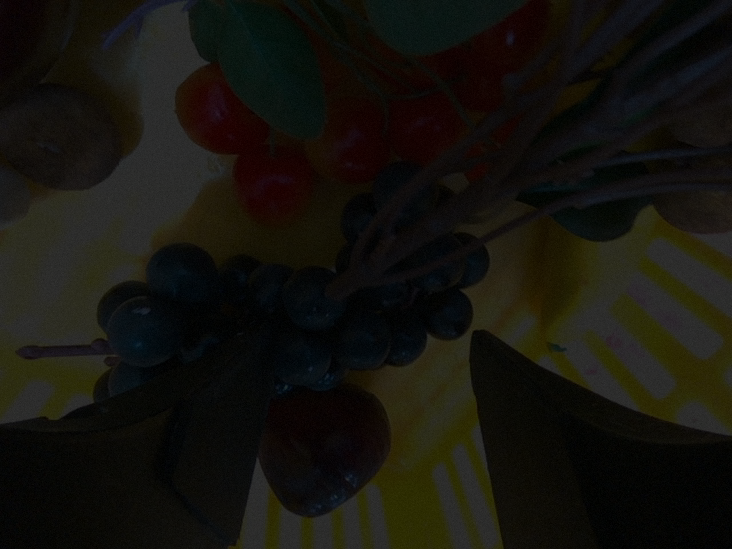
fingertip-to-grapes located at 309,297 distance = 36 millimetres
